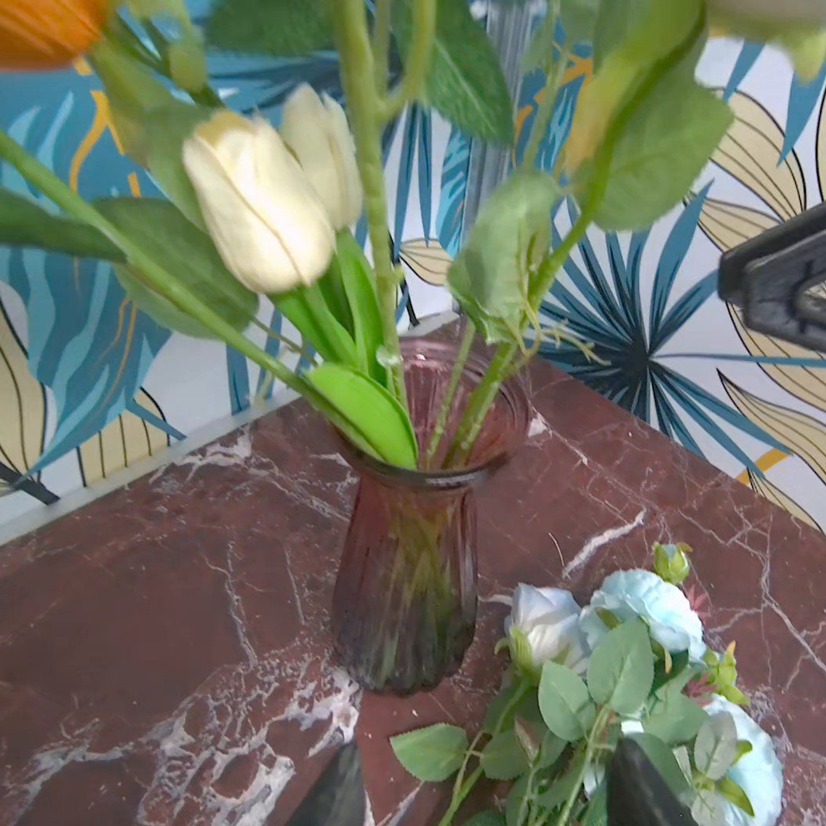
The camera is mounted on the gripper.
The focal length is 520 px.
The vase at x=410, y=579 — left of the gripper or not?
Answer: yes
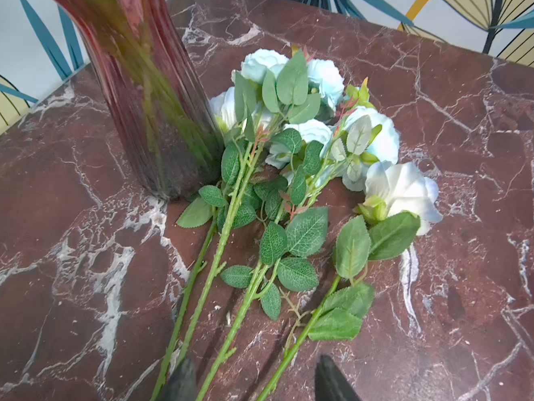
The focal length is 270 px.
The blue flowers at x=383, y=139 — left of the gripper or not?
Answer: no
